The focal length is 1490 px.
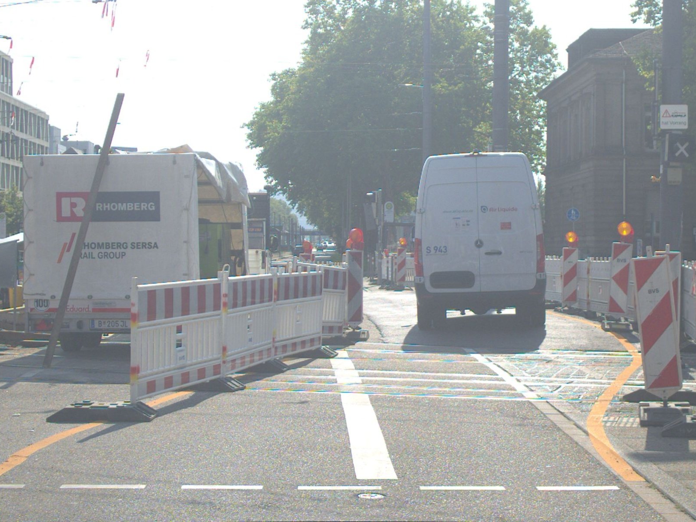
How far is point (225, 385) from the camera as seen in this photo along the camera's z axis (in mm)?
13774

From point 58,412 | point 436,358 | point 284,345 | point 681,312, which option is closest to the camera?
point 681,312

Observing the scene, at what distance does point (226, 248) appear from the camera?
20.0 metres

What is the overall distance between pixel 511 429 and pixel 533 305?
36.3 feet

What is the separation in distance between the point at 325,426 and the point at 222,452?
1.39 metres

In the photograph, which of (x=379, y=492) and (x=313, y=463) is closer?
(x=379, y=492)

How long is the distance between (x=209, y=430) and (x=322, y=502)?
2.97m

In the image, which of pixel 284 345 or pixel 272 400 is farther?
pixel 284 345

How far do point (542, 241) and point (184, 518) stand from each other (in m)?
14.4

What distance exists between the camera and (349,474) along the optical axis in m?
9.27

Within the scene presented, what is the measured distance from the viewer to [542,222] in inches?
853

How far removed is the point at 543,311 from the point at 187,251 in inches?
268

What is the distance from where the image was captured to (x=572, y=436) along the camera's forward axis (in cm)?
1114

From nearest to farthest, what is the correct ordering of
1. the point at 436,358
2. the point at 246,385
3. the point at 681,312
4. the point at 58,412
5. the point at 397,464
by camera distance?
1. the point at 397,464
2. the point at 681,312
3. the point at 58,412
4. the point at 246,385
5. the point at 436,358

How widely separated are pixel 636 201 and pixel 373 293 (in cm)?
4829

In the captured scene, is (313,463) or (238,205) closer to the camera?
(313,463)

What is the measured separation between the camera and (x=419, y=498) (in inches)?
338

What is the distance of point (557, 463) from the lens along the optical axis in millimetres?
9905

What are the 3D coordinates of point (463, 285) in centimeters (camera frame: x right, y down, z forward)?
(167, 35, 2165)

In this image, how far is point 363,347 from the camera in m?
19.9

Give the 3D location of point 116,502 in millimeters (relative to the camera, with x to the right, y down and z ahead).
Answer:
(-1303, 1351, 8405)

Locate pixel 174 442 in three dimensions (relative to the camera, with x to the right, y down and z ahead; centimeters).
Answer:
(-125, 129, 1072)

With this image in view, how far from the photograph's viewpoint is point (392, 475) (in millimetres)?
9275
